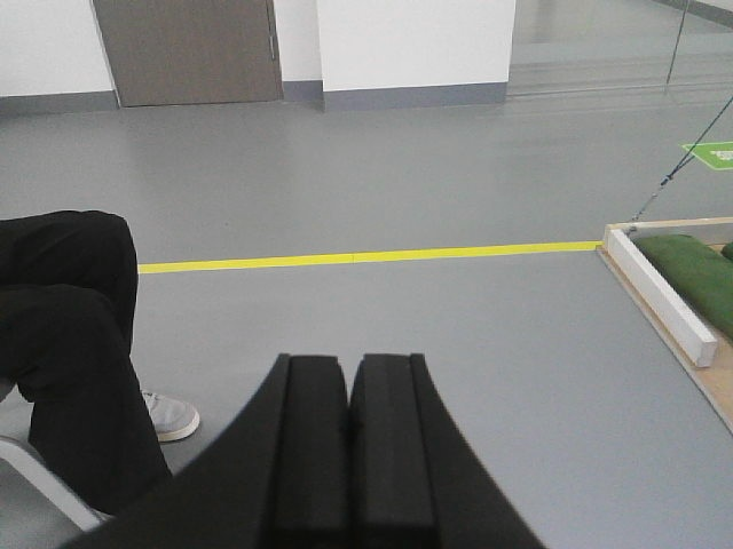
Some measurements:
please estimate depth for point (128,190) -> 227.8 centimetres.
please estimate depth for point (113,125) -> 294.8 centimetres.
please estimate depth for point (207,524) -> 7.7 centimetres.
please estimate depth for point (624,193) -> 205.1 centimetres.
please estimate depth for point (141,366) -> 140.3 centimetres.
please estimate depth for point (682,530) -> 98.7 centimetres.
